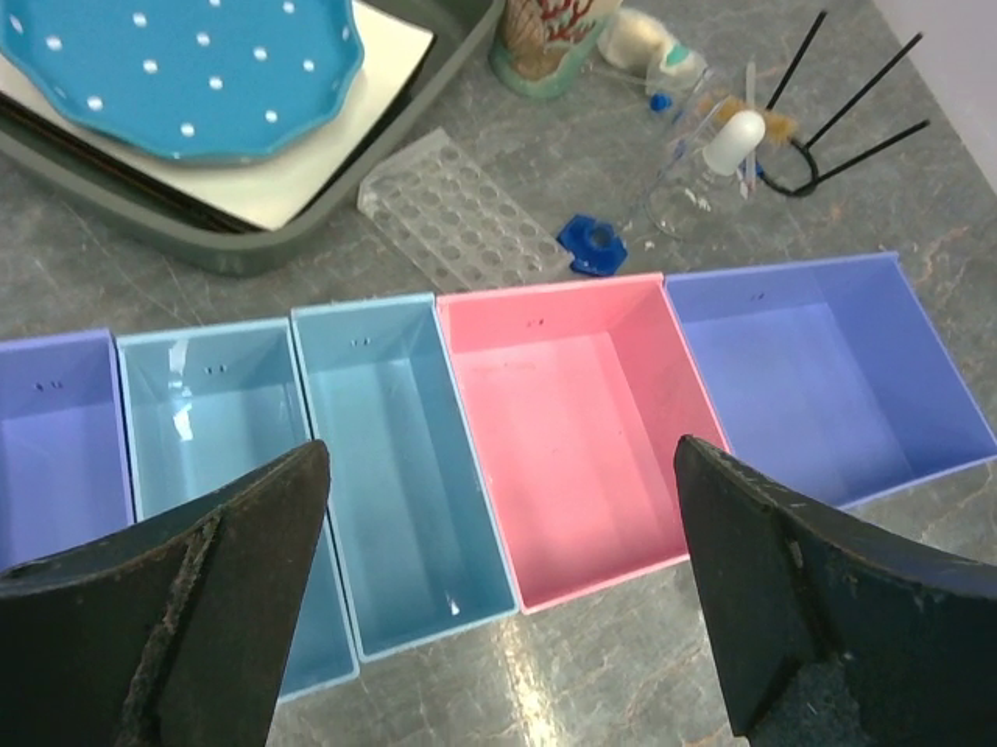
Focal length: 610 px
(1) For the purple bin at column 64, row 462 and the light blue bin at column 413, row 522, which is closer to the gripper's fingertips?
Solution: The light blue bin
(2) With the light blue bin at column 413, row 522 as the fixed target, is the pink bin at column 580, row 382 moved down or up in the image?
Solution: Down
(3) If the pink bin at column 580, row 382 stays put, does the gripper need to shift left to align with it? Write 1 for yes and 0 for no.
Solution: 0
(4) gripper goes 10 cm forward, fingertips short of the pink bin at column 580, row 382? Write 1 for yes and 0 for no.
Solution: 1
